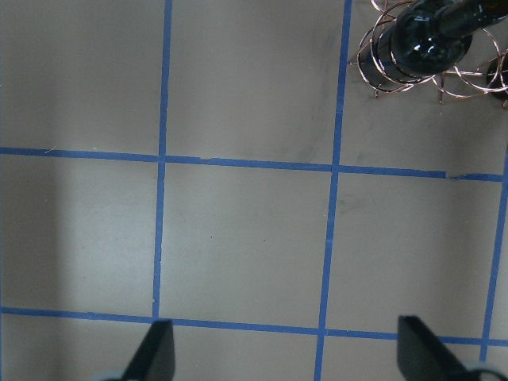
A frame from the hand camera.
**Question:** Need the left-right offset of the bottle at column 429, row 37 wrt the fingertips. Give it in centimetres. Round it. Just the number. Positive means right.
**Answer:** 14

**Question:** In the camera's picture, would you move the gripper up or down to point at the bottle at column 429, row 37?
**Answer:** up

**Question:** how far ahead of the gripper tips is the bottle at column 429, row 37 along its axis
Give it in centimetres. Round it. Just the number.
**Answer:** 18

